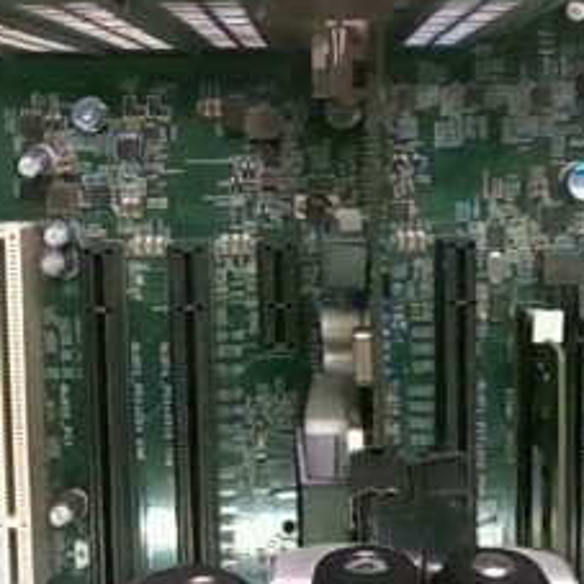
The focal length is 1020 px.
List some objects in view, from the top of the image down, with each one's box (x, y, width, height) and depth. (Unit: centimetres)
1. black RAM slot: [432, 239, 47, 219], 23.1 cm
2. black RAM slot: [257, 239, 44, 113], 23.1 cm
3. black RAM slot: [167, 244, 54, 319], 23.2 cm

